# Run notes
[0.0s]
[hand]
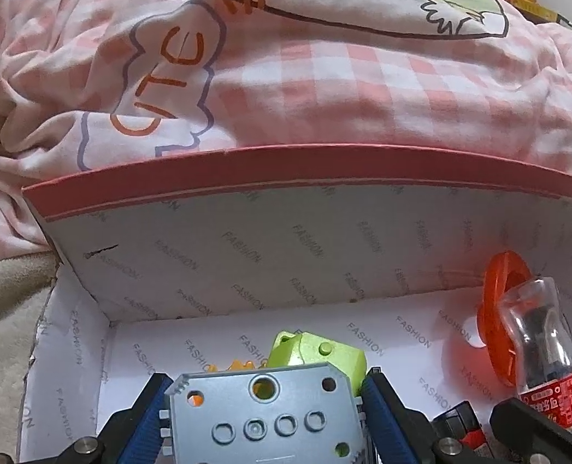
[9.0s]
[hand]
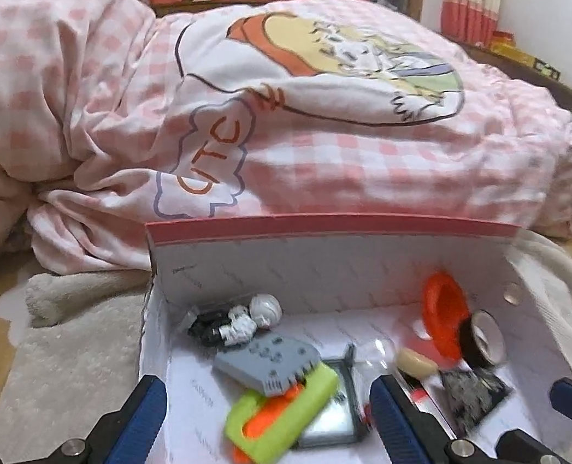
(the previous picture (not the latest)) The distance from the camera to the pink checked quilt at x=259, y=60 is 170 millimeters.
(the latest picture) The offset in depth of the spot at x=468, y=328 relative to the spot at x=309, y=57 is -78 millimeters.
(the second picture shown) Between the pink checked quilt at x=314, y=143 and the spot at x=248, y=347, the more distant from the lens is the pink checked quilt at x=314, y=143.
